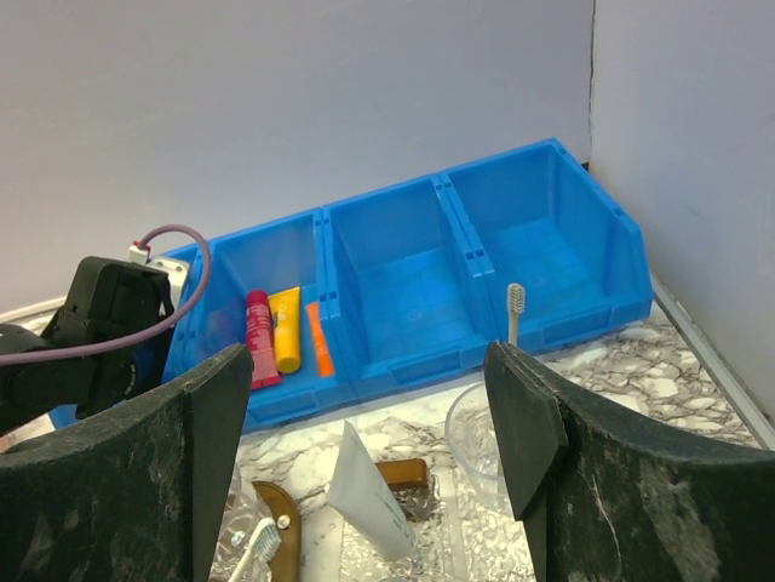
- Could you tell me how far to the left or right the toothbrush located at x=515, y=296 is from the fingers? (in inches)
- 4.0 inches to the right to line up with the toothbrush located at x=515, y=296.
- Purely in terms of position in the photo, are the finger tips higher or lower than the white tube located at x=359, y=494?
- In the photo, the finger tips appear higher than the white tube located at x=359, y=494.
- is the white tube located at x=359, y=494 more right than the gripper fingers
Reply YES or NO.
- NO
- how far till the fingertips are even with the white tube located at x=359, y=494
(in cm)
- About 1.0 centimeters.
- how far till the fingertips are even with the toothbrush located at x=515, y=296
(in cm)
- 14.1 centimeters ahead.
